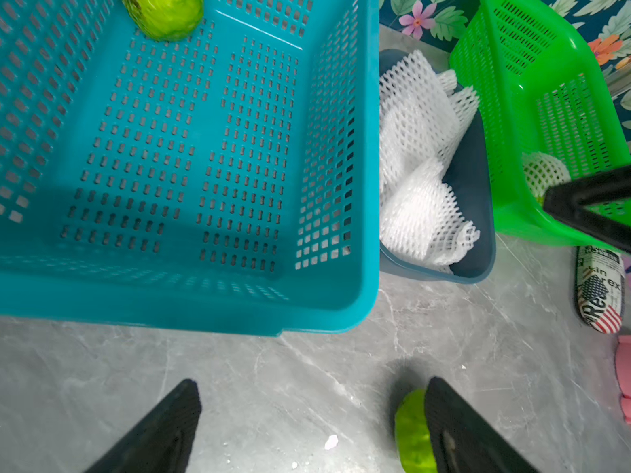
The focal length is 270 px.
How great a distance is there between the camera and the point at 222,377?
0.22 meters

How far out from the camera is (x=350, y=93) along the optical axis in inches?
9.13

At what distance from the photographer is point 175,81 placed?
10.60 inches

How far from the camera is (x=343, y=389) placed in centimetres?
25.6

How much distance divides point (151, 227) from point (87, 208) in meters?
0.05

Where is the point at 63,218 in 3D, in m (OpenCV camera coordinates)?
(-0.192, -0.013, 0.209)

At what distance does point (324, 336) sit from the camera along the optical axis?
26.3cm

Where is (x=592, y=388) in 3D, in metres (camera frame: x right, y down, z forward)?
(0.412, 0.211, 0.396)

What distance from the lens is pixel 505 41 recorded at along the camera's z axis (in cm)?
46.9

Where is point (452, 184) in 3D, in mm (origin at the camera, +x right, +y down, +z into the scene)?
(178, -64, 352)

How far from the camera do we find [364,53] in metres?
0.22

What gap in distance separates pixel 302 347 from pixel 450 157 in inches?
10.84

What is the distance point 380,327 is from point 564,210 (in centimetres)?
18.6

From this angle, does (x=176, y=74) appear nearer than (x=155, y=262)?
No

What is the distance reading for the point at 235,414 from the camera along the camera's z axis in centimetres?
21.9

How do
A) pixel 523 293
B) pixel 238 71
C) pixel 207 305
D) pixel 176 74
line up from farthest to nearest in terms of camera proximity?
pixel 523 293 > pixel 238 71 > pixel 176 74 > pixel 207 305

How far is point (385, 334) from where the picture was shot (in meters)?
0.29

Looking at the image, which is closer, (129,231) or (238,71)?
(129,231)

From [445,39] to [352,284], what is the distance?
20.21 inches

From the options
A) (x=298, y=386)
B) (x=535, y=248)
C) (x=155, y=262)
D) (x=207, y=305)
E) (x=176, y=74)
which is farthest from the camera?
(x=535, y=248)

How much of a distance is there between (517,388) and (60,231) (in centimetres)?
50.3

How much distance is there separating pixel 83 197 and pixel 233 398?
192 millimetres
